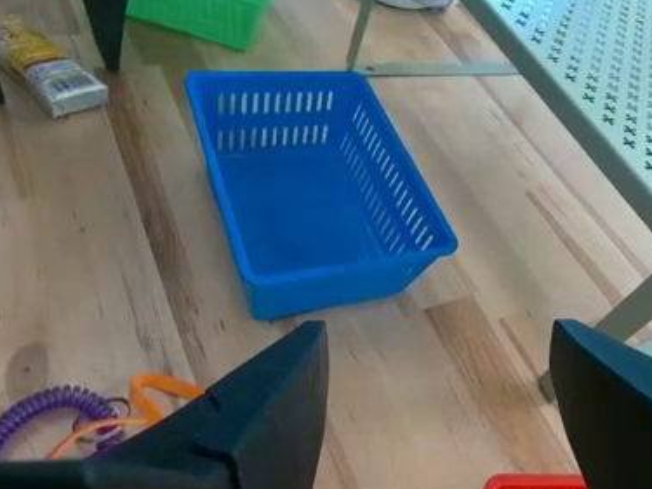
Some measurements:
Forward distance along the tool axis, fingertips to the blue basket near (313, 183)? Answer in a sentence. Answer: Ignoring sideways offset, the blue basket near (313, 183) is ahead of the fingertips along the approach axis by 10.5 inches.
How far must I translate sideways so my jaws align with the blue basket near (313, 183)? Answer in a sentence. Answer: The TCP must translate sideways to align with the blue basket near (313, 183), by 2.6 inches to the left.
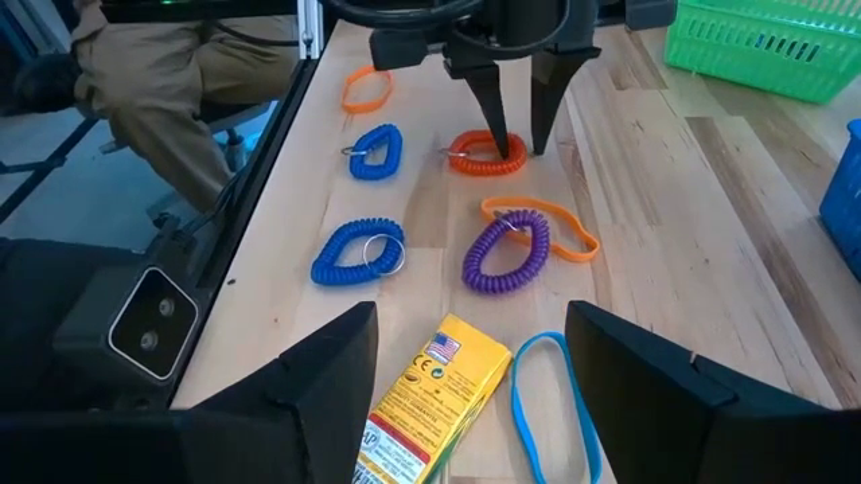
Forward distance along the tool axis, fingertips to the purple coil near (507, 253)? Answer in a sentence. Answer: Ignoring sideways offset, the purple coil near (507, 253) is ahead of the fingertips along the approach axis by 5.8 inches.
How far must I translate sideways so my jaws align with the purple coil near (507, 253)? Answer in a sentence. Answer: The TCP must translate sideways to align with the purple coil near (507, 253), by 1.2 inches to the right.
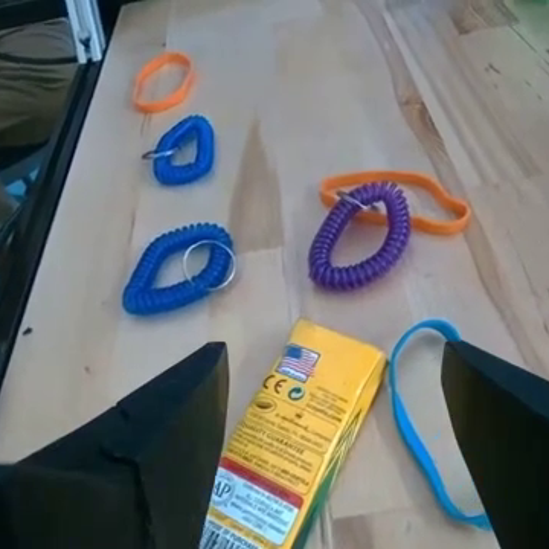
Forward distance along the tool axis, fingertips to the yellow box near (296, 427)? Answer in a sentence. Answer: Ignoring sideways offset, the yellow box is ahead of the fingertips along the approach axis by 1.8 inches.
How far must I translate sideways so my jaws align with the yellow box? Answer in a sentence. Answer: The TCP must translate sideways to align with the yellow box, by 0.4 inches to the left.
